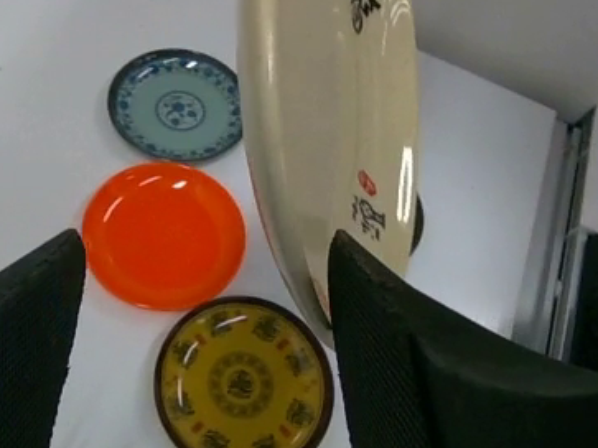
Prompt: I'd like the distance from the camera to the spot at x=341, y=168.
A. 89.9 cm B. 44.6 cm C. 22.1 cm D. 181.5 cm
Response: C

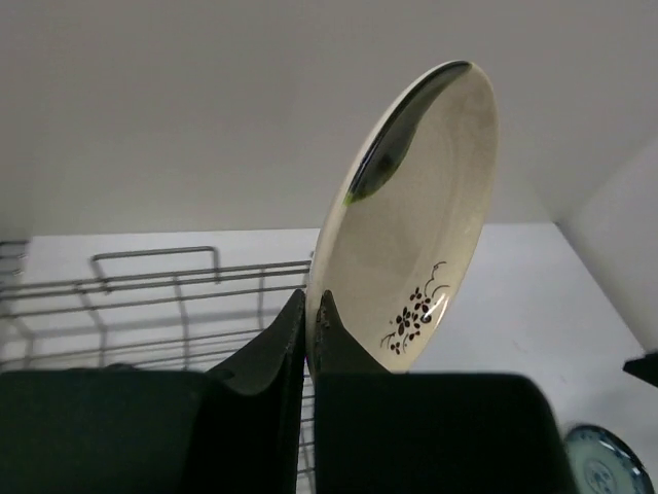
Prompt: I'd like the distance from the camera to the spot at x=404, y=380.
A. 3.4 cm B. 29.1 cm C. 6.9 cm D. 14.2 cm
Response: A

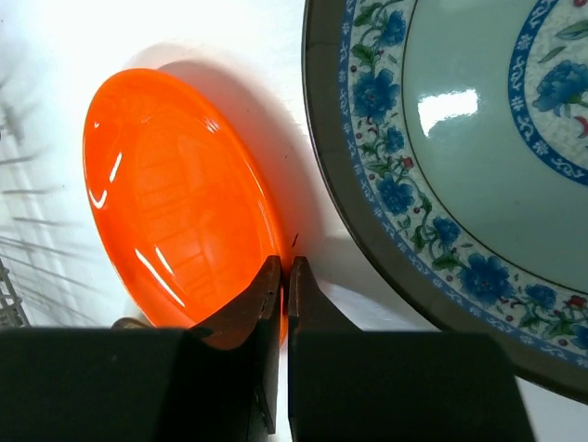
Prompt: I'd like the distance from the camera to the spot at x=368, y=314.
A. 9.8 cm B. 19.5 cm C. 27.6 cm D. 13.8 cm
Response: D

